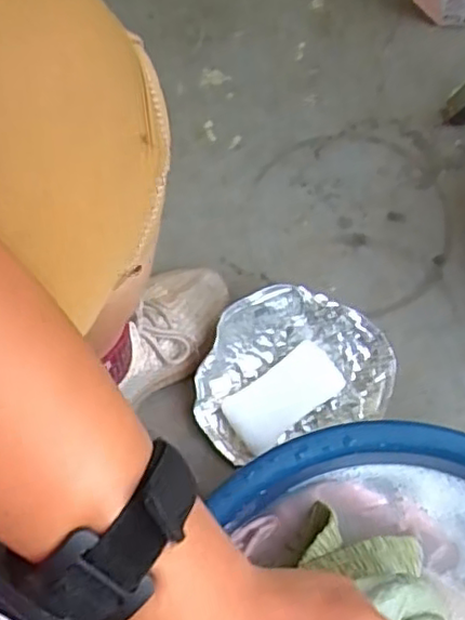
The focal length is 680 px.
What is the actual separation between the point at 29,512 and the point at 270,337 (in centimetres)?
44.9

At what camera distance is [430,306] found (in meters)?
0.686

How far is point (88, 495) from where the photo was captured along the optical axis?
22.9 cm

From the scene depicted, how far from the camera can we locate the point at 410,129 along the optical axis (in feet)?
2.569

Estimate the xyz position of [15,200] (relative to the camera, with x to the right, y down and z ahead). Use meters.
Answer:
(-0.082, -0.042, 0.262)

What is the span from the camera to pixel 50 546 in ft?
0.759

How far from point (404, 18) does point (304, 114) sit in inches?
8.59

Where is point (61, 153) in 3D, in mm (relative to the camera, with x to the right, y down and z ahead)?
(-65, -60, 261)

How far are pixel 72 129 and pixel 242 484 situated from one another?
0.331 metres

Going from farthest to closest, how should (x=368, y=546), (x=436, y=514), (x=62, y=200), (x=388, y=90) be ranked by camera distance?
(x=388, y=90) → (x=436, y=514) → (x=368, y=546) → (x=62, y=200)

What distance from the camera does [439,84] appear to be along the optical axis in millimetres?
807

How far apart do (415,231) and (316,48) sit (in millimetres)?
288

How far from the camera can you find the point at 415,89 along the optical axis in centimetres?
80.7

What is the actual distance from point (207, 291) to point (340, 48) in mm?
395

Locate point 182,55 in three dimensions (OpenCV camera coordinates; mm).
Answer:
(-63, -321, 848)

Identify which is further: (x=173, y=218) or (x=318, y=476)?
(x=173, y=218)

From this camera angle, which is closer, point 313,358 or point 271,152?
point 313,358

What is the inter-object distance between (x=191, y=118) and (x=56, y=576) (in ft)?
2.129

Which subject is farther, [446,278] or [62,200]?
[446,278]

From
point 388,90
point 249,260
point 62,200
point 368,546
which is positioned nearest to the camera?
point 62,200

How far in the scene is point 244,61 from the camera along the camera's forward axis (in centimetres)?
83.4

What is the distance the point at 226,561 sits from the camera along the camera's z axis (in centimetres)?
25.8

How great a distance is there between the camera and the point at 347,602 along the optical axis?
0.900 feet
